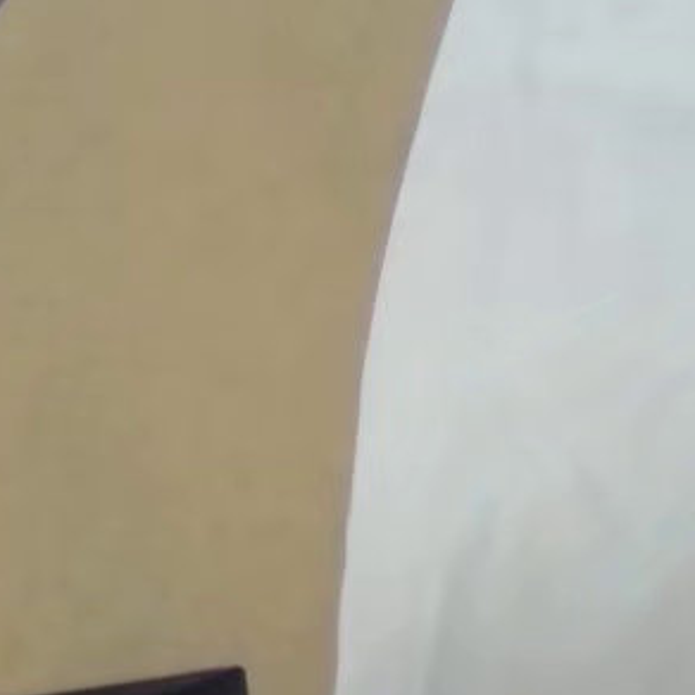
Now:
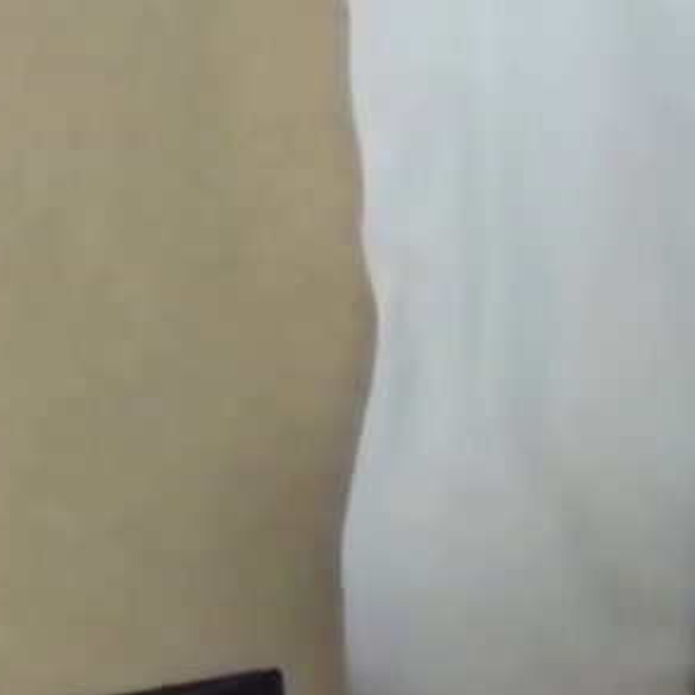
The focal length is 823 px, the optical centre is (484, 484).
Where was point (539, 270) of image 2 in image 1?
out of view
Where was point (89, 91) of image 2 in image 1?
[177, 560]
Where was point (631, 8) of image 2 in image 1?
[552, 600]
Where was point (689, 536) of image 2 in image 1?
out of view
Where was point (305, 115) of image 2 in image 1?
[326, 634]
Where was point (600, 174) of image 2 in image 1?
out of view
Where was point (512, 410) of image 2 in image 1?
out of view
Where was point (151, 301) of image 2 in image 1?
out of view
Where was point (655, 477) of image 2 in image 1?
out of view
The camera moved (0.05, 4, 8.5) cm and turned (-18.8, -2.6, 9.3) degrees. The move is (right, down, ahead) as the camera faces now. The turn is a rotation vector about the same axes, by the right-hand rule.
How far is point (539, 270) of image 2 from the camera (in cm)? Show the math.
Match in image 1: out of view, so can't triangulate
Estimated depth ≈ 13.2 cm
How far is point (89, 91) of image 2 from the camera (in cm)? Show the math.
Match in image 1: (177, 560)
Lens distortion: too large to triangulate
Estimated depth ≈ 13.6 cm
